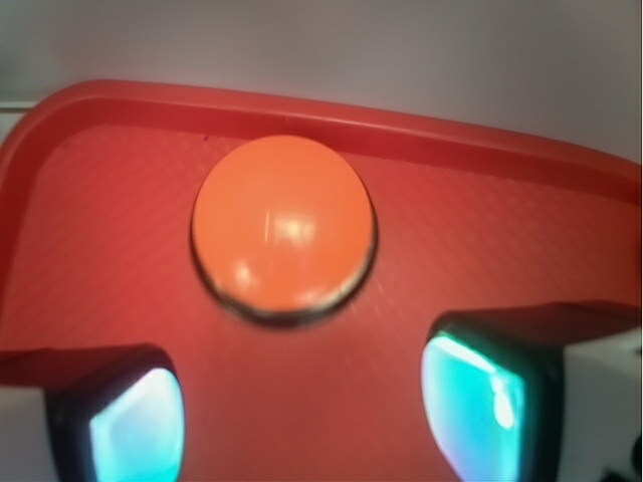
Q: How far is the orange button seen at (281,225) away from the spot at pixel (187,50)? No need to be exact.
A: 10 centimetres
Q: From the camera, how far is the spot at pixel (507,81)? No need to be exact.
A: 15 centimetres
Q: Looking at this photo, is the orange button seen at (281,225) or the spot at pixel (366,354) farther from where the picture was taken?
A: The spot at pixel (366,354)
